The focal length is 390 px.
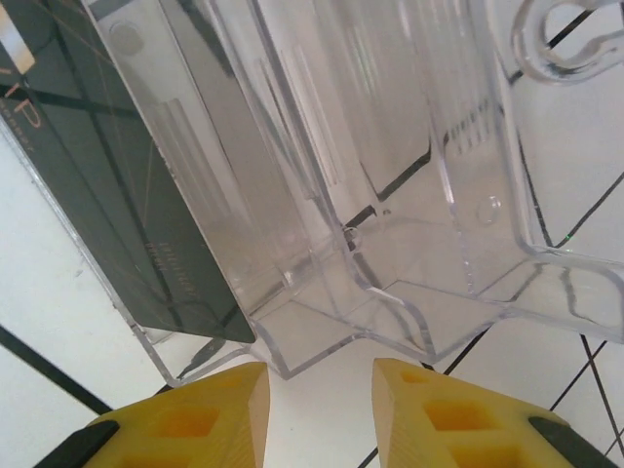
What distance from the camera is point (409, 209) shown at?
0.534ft

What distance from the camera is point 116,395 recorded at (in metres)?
0.124

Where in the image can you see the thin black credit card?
[98, 175]

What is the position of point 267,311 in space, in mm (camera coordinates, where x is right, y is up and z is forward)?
(-16, -27, 142)

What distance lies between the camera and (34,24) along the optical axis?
89 millimetres

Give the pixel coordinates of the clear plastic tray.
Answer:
(409,195)

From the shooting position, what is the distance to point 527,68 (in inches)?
7.05

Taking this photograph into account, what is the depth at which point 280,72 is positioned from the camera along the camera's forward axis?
5.02 inches

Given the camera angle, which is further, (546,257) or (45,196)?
(546,257)

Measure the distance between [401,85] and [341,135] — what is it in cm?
3.3

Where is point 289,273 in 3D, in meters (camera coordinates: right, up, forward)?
(-0.008, -0.013, 0.143)

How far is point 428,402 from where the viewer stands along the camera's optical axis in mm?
69

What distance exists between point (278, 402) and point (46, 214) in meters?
0.105

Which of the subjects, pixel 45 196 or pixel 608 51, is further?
pixel 608 51

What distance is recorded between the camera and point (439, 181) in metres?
0.167

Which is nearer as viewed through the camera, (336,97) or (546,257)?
(336,97)

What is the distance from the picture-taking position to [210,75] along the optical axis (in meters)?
0.118

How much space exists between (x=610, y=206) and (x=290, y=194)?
0.213 meters

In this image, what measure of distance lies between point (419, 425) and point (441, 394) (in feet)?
0.039
